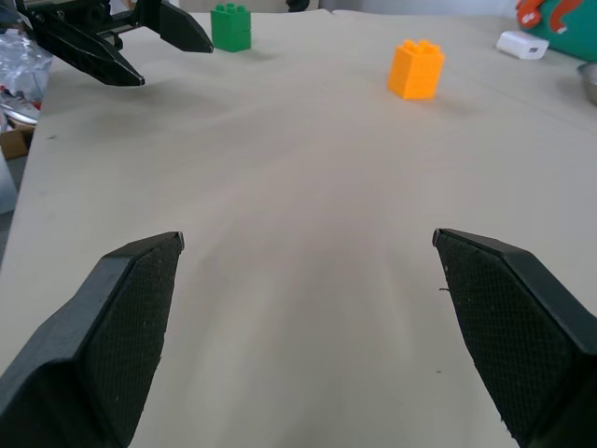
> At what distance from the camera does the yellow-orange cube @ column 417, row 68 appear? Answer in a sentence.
The distance between the lens and the yellow-orange cube @ column 417, row 68 is 313mm.
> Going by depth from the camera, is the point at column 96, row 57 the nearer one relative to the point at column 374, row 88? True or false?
true
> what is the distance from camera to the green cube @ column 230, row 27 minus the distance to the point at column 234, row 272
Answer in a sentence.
Taking the point at column 234, row 272 as the reference, the green cube @ column 230, row 27 is farther away by 243mm.
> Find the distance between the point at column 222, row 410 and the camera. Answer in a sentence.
Seen from the camera, the point at column 222, row 410 lies at a depth of 106mm.
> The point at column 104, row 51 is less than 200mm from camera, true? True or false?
false
